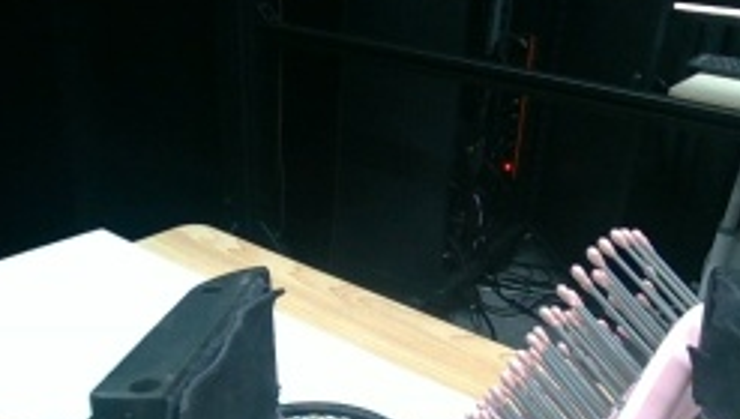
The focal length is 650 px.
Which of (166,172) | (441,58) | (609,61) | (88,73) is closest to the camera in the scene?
(441,58)

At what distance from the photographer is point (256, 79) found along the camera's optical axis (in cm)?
144.4

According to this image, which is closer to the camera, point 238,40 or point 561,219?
point 238,40

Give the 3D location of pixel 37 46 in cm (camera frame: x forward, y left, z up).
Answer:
(121.7, 57.3, 28.0)

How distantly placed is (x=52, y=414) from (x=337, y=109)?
1.197 meters

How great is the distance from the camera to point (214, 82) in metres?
1.500

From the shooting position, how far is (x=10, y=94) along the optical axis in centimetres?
120.2

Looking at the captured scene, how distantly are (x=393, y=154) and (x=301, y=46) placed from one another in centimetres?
35.0

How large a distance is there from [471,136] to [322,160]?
483 millimetres

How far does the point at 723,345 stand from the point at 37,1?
1326 mm

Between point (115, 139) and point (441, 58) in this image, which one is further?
point (115, 139)

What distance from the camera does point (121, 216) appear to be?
142.2 cm

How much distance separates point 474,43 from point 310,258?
0.770 m

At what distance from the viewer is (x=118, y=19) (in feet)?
4.310

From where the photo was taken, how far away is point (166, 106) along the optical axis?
1431 millimetres

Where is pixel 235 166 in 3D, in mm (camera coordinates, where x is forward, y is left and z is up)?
(1520, 299, 94)

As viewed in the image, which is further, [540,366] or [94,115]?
[94,115]

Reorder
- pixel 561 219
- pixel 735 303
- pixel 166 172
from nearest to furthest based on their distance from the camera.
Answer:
pixel 735 303, pixel 166 172, pixel 561 219

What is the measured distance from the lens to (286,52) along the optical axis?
144.5cm

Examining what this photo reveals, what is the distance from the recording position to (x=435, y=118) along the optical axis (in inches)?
60.03

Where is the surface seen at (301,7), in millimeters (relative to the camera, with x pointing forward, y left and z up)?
(1430, 140, 421)

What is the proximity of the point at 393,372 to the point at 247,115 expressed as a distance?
1105 millimetres

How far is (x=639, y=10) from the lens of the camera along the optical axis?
1482mm
